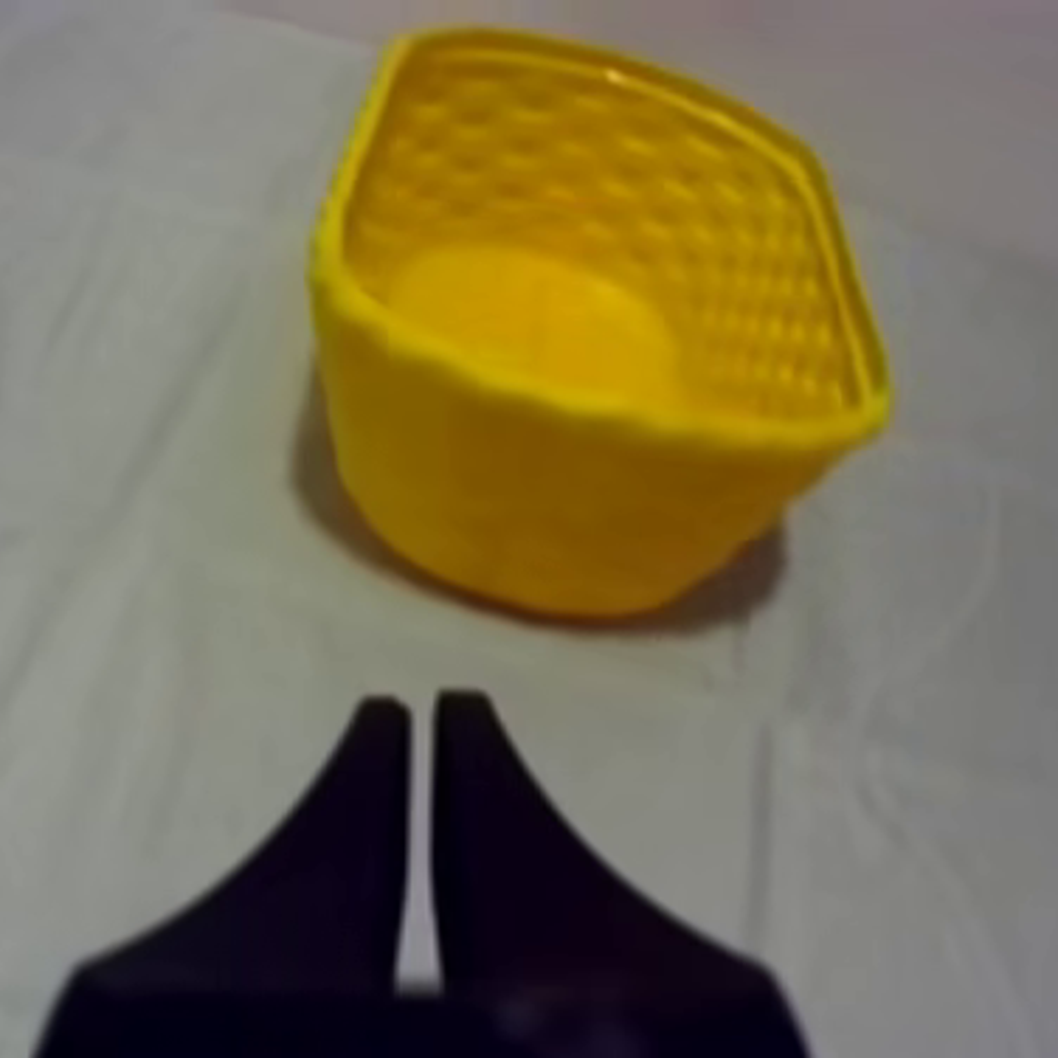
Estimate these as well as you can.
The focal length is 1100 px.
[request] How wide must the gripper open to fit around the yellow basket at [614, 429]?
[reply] The yellow basket at [614, 429]: about 16.5 cm.
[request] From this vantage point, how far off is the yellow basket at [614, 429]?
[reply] I'd say 28.1 cm.
